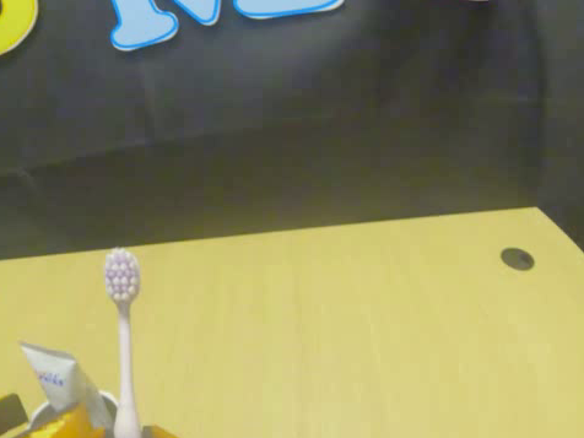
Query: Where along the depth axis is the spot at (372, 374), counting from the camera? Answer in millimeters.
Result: 359 millimeters
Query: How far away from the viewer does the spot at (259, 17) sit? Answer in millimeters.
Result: 480 millimeters
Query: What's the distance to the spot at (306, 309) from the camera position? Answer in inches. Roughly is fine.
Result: 18 inches
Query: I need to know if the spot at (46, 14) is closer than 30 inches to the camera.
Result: yes
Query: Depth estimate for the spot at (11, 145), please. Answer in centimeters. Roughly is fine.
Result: 55 centimeters
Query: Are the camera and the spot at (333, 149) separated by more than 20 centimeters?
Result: yes
